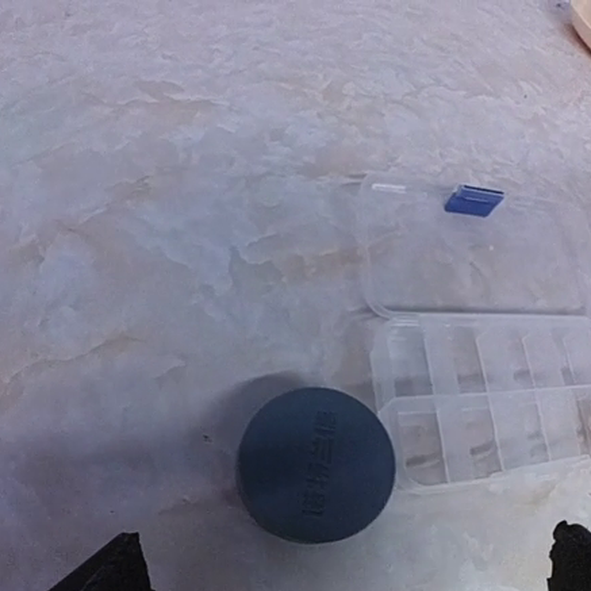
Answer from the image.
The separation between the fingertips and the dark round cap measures 0.05 metres.
